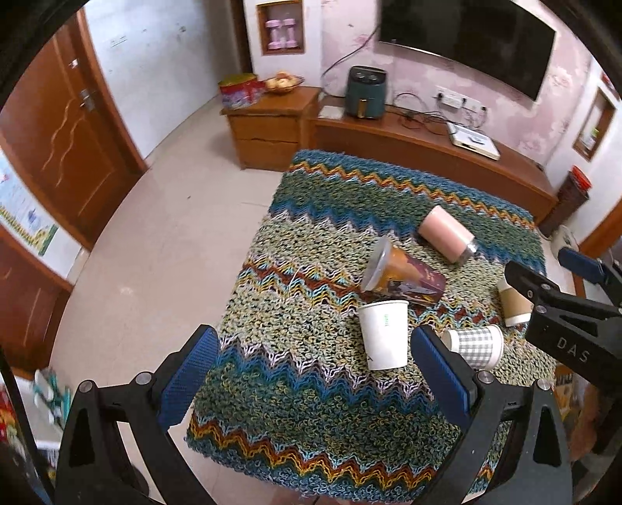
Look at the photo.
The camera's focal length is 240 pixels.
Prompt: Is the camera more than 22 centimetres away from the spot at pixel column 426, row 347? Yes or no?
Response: no

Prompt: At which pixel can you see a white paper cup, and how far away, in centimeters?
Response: column 384, row 335, 27.4 centimetres

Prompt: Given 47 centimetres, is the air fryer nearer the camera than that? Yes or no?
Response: no

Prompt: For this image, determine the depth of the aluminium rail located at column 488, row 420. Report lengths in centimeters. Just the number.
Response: no aluminium rail visible

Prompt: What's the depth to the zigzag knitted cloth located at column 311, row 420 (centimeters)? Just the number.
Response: 27.7

